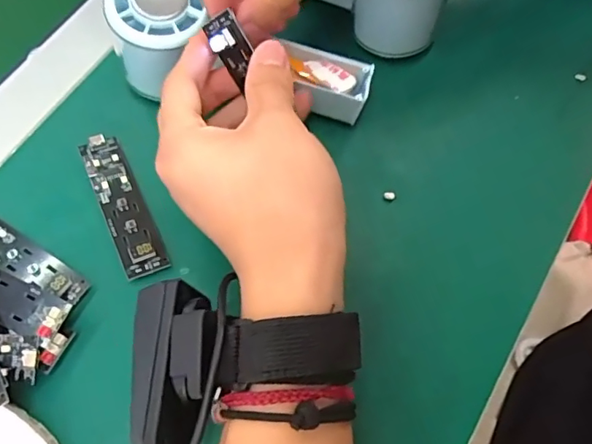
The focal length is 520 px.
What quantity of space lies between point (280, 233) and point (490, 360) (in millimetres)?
144

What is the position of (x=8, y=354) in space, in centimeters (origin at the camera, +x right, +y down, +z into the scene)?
(-14.0, 6.4, 24.5)

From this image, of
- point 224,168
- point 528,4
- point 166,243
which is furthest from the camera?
point 528,4

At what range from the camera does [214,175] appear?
21.1 centimetres

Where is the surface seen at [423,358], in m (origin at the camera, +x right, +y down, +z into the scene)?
(0.067, 0.072, 0.278)

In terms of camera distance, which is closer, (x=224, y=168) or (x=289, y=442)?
(x=289, y=442)

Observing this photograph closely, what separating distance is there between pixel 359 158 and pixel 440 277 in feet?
0.268

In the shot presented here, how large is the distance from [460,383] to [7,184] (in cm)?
27.3

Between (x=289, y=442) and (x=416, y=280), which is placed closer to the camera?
(x=289, y=442)

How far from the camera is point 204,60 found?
25.9 centimetres

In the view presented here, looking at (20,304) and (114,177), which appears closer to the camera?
(20,304)

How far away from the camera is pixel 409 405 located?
0.873ft

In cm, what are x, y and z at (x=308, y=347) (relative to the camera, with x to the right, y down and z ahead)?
(0.4, 4.7, 19.3)

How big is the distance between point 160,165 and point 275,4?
0.102m

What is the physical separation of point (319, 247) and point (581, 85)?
0.241 m

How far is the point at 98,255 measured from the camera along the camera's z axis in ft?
0.912

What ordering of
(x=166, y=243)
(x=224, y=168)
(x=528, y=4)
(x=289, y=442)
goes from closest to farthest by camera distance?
(x=289, y=442) < (x=224, y=168) < (x=166, y=243) < (x=528, y=4)

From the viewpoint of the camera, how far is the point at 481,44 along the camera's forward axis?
0.356 metres

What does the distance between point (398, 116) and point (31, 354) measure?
0.242m

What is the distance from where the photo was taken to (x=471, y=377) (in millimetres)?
272

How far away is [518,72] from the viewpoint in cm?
35.0

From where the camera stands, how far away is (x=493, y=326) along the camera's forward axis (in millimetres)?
285

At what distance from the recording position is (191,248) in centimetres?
28.9
